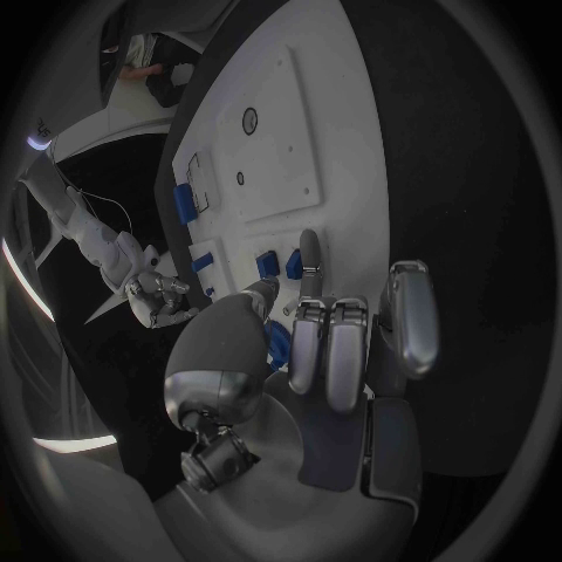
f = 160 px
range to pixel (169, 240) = 528 mm.
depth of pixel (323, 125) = 93 mm.
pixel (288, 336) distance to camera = 214 mm.
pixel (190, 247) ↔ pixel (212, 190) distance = 181 mm.
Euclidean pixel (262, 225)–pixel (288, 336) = 124 mm.
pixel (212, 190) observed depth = 194 mm.
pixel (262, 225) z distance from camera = 171 mm.
